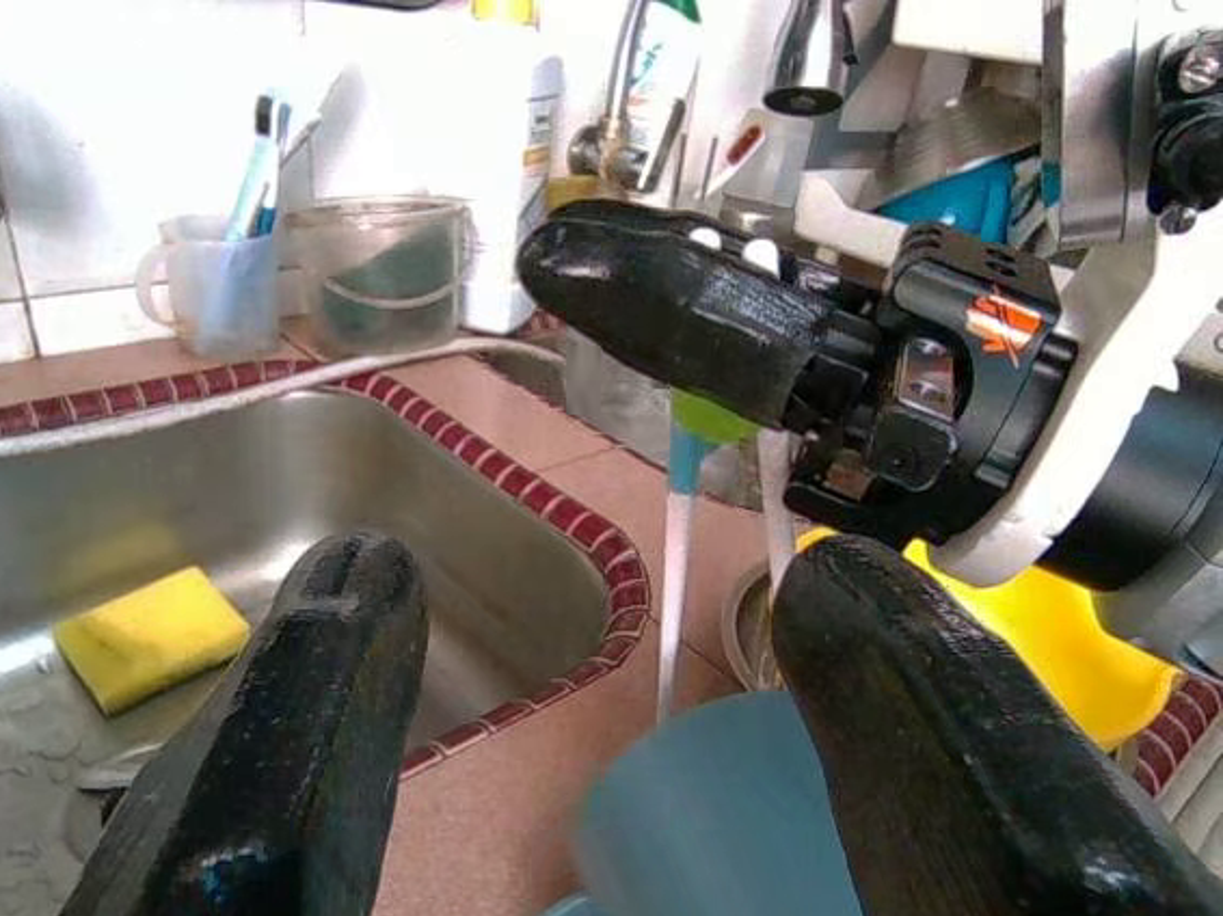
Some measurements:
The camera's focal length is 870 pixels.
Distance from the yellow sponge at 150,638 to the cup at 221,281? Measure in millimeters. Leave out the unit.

220

